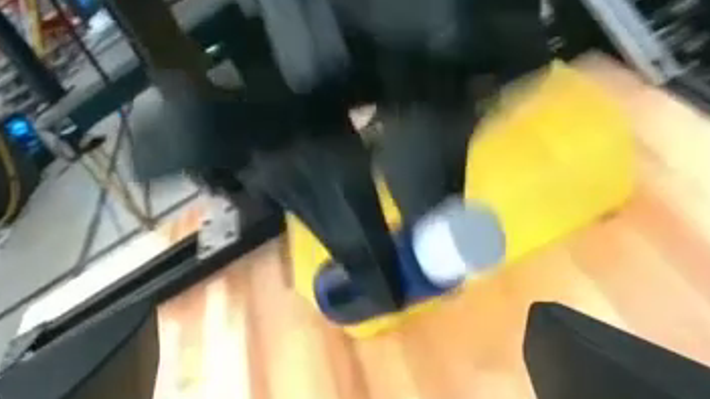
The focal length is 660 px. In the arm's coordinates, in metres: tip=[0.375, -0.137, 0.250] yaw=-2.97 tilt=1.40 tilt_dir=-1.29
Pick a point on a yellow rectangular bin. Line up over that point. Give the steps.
Yellow rectangular bin: pixel (555, 167)
Where the gripper would land: below the picture
Gap right in the picture ≈ 0.077 m
Gap up in the picture ≈ 0.304 m
Picture right, in the arm's axes = (cos(yaw), sin(yaw)) = (cos(-2.97), sin(-2.97)) = (-0.985, -0.171)
Picture up, in the arm's axes = (-sin(yaw), cos(yaw)) = (0.171, -0.985)
Move = gap right × picture right + gap up × picture up = 0.077 × (-0.985, -0.171) + 0.304 × (0.171, -0.985) = (-0.024, -0.313) m
New position = tip + move = (0.375, -0.137) + (-0.024, -0.313) = (0.351, -0.450) m
Length of the move = √((-0.024)² + (-0.313)²) = 0.314 m
Already lined up (within 0.02 m)? 0.314 ≥ 0.02, so no
